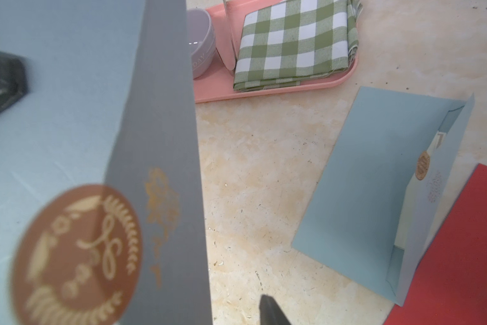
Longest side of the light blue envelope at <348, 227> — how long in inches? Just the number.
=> 8
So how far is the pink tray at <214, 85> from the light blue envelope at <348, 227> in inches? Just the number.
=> 11
